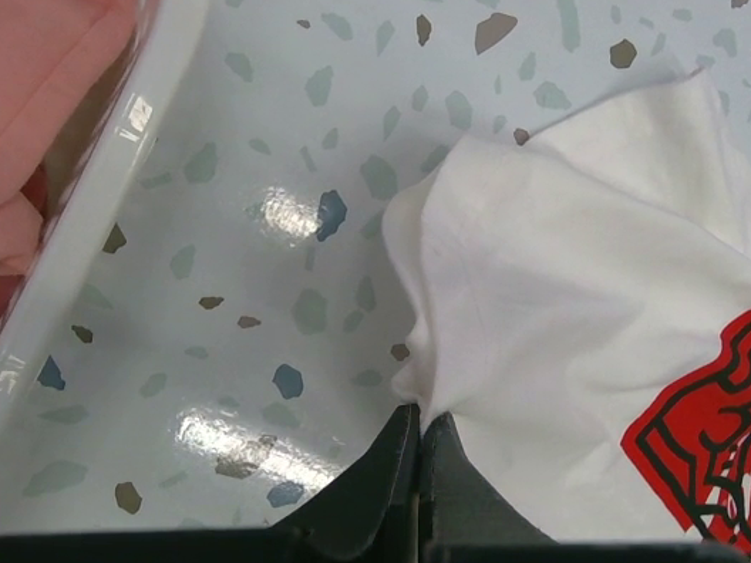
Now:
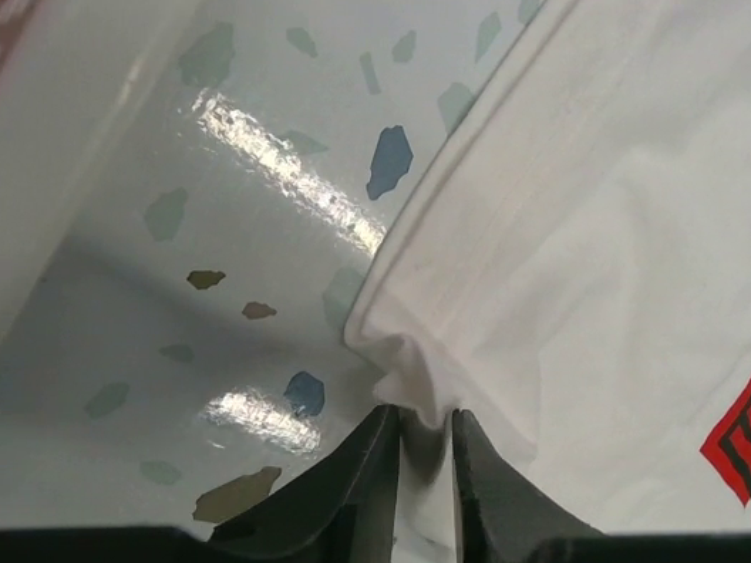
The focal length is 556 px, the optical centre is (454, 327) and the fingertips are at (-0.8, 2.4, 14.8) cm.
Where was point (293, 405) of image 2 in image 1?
[280, 389]
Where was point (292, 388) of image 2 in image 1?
[277, 376]
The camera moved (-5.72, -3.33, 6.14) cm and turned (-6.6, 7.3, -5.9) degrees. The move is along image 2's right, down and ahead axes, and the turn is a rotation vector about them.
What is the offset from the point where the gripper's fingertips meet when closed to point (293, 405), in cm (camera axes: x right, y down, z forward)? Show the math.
Same point in image 1: (280, 389)
Lens distortion: small
Corrected for the turn = (280, 389) rotated by (6.6, -7.3, 5.9) degrees = (197, 303)
Shift in y = 303 - 405 = -102 px
Pixels from centre = 303 - 327 = -24 px
Depth = (focal length · move down - pixels from centre · move ahead) / shift = (556 · (-3.33) - (-24) · 6.14) / (-102) = (-1851.48 - (-147.36)) / (-102) = -1704.12 / (-102) = 16.7 cm
Right of the camera = (x - centre x) · depth / focal length = (293 - 454) · 16.7 / 556 = -4.8 cm
Down from the camera = (y - centre y) · depth / focal length = (405 - 327) · 16.7 / 556 = 2.3 cm
Offset = (right, down, depth) - fingertips = (-4.8, 2.3, 16.7) - (-0.8, 2.4, 14.8) = (-4.0, -0.1, 1.9) cm
Between the fingers? maybe
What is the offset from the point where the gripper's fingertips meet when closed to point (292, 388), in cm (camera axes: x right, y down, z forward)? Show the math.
Same point in image 1: (277, 376)
Lens distortion: small
Corrected for the turn = (277, 376) rotated by (6.6, -7.3, 5.9) degrees = (195, 290)
Shift in y = 290 - 388 = -98 px
Pixels from centre = 290 - 327 = -37 px
Depth = (focal length · move down - pixels from centre · move ahead) / shift = (556 · (-3.33) - (-37) · 6.14) / (-98) = (-1851.48 - (-227.18)) / (-98) = -1624.3 / (-98) = 16.6 cm
Right of the camera = (x - centre x) · depth / focal length = (292 - 454) · 16.6 / 556 = -4.8 cm
Down from the camera = (y - centre y) · depth / focal length = (388 - 327) · 16.6 / 556 = 1.8 cm
Offset = (right, down, depth) - fingertips = (-4.8, 1.8, 16.6) - (-0.8, 2.4, 14.8) = (-4.0, -0.6, 1.8) cm
Between the fingers? no
